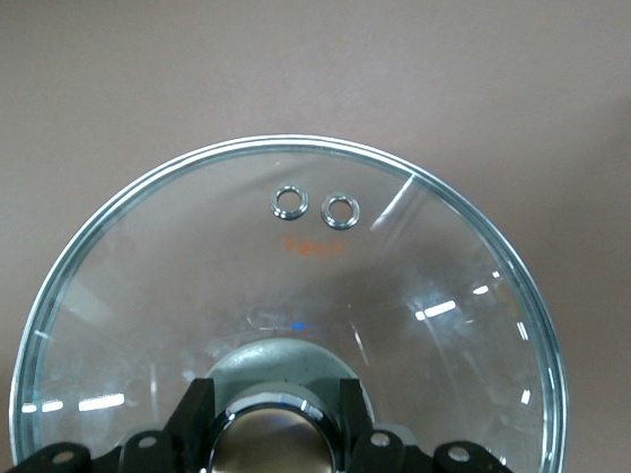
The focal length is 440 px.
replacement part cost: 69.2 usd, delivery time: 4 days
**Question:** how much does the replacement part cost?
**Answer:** 69.2 usd

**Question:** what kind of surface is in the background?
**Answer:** a plain beige-grey surface

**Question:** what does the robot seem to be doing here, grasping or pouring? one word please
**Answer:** grasping

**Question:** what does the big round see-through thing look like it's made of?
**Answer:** it looks like it's made of clear glass.

**Question:** Quick one: depth of the lid located at (310, 278), in cm? Return JSON.
**Answer:** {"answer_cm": 28.4}

